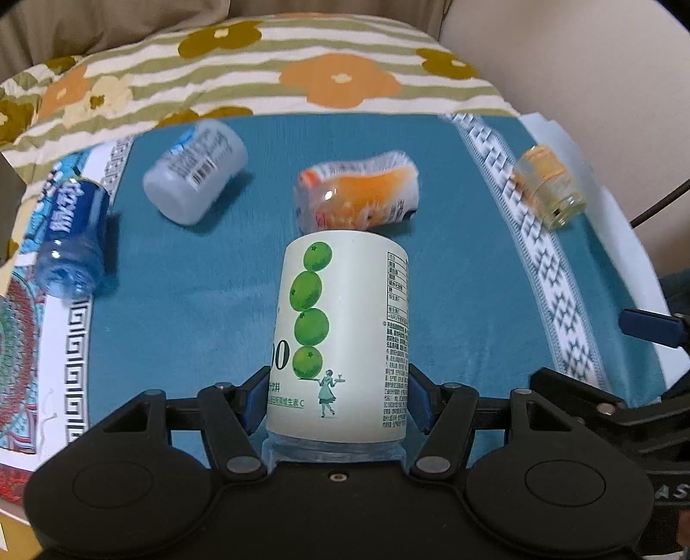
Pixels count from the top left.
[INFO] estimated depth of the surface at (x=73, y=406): 177mm
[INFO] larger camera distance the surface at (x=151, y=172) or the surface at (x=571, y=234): The surface at (x=571, y=234)
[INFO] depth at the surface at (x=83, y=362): 192mm
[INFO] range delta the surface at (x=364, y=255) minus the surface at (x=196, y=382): -77mm
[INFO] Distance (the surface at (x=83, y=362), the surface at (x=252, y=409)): 188mm
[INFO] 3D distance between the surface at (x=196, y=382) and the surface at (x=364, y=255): 153mm
